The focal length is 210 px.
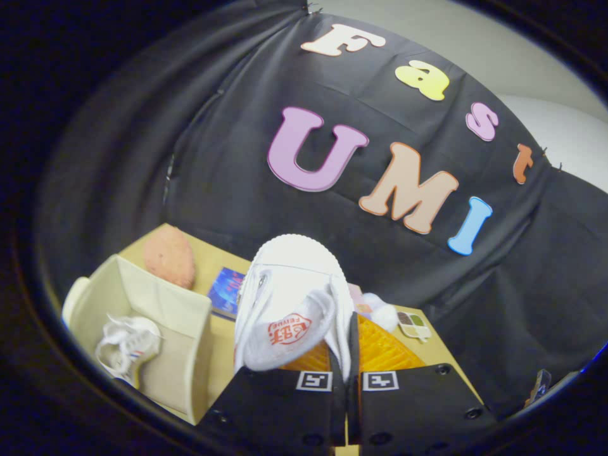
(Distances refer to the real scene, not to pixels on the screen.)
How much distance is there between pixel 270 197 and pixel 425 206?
60.1cm

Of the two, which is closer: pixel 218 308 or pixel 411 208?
pixel 218 308

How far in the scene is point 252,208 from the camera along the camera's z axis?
2.437ft

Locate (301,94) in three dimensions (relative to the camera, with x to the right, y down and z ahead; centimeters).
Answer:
(-4.0, -53.6, 59.0)

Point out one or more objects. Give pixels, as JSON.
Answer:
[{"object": "open cream storage box", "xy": [182, 329]}, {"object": "wooden tabletop", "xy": [220, 266]}]

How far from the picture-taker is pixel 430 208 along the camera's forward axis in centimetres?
72.4

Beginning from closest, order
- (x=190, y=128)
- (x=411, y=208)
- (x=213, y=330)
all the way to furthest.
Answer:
(x=213, y=330)
(x=190, y=128)
(x=411, y=208)

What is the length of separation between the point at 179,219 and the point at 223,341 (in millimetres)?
582

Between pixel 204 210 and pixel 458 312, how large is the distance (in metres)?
1.40

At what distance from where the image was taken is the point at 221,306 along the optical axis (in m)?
0.42

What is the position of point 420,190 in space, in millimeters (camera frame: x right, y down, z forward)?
(444, -175, 702)

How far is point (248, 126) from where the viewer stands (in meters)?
0.63

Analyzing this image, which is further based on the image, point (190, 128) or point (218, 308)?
point (190, 128)

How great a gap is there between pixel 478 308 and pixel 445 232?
61.9cm

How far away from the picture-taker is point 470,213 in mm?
719

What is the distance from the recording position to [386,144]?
2.127 ft

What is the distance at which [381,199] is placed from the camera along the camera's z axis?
0.72m

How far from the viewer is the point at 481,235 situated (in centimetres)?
74.5
